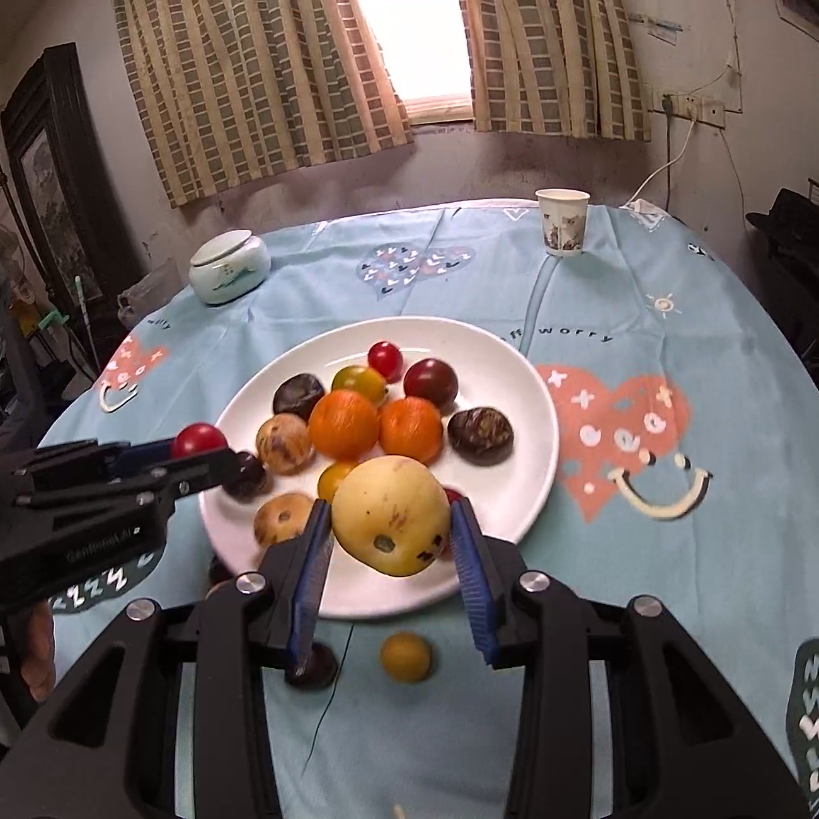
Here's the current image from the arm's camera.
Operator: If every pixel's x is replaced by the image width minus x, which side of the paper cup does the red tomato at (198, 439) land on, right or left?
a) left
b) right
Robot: b
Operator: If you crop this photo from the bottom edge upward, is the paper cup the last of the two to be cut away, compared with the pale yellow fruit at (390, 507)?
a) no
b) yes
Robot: b
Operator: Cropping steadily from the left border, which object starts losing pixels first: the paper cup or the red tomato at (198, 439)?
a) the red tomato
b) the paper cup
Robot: a
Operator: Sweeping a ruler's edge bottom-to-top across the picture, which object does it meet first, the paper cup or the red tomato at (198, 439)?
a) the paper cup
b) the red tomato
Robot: b
